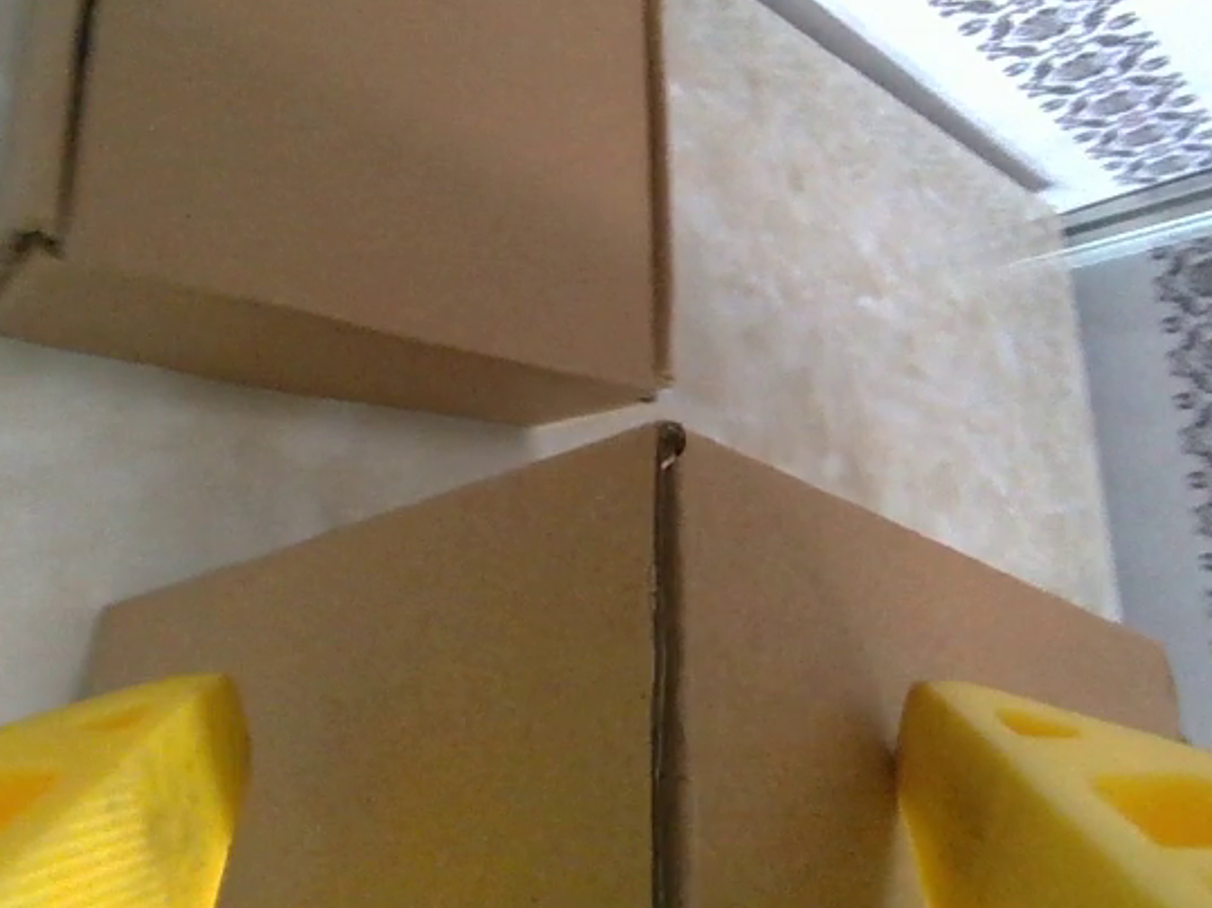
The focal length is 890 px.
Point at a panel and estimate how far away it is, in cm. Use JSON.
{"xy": [419, 706], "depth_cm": 10.0}
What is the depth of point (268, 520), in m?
0.209
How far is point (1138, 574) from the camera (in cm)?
66.2
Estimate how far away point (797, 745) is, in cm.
8.4
